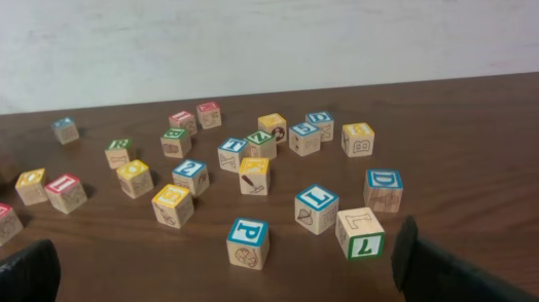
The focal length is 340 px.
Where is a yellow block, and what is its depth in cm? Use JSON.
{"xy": [253, 164], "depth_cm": 36.9}
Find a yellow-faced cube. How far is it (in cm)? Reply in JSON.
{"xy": [173, 200], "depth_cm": 33.6}
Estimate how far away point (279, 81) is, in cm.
60.7
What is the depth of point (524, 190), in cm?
33.6
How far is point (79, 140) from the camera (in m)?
0.542
